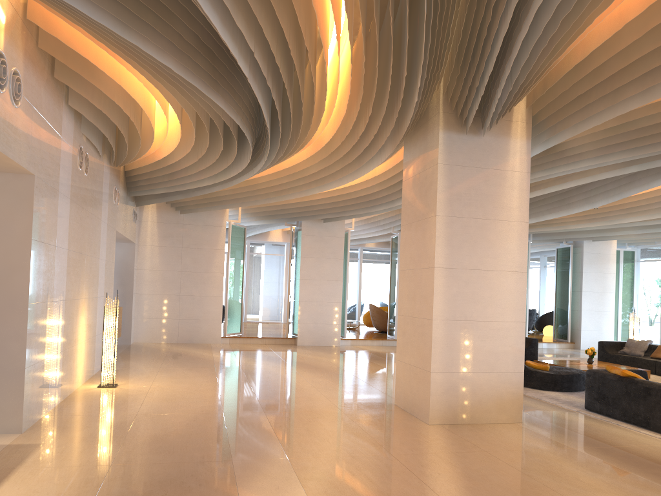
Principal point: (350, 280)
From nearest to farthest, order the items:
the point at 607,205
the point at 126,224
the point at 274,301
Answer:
1. the point at 126,224
2. the point at 607,205
3. the point at 274,301

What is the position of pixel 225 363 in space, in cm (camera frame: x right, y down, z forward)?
(-256, 168, 1173)

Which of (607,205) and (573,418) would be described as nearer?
(573,418)

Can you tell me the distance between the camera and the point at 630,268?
768 inches

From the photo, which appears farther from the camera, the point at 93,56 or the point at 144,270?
the point at 144,270

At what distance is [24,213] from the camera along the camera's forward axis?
5.76 meters

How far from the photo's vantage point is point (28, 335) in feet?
19.1

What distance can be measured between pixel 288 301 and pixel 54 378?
9.58m

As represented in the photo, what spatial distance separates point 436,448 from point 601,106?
13.1 feet

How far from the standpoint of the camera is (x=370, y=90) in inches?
284

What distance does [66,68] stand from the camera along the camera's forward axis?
643cm

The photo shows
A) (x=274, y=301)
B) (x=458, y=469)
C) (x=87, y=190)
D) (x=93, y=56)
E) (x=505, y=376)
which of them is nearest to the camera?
(x=458, y=469)

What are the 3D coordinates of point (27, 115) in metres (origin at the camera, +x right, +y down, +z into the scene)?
(-3.08, -1.58, 5.46)

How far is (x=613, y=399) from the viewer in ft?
24.5

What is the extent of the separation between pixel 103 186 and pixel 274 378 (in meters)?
4.38

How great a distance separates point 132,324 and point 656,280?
16.3m

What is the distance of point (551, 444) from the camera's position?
241 inches

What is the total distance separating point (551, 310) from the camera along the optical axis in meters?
24.5

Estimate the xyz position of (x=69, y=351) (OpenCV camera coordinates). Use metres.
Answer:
(-3.77, 0.95, 7.68)

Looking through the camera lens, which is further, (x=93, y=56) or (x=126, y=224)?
(x=126, y=224)

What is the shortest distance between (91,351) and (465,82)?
7095mm

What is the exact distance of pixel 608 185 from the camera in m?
10.8

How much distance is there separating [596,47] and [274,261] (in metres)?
19.1
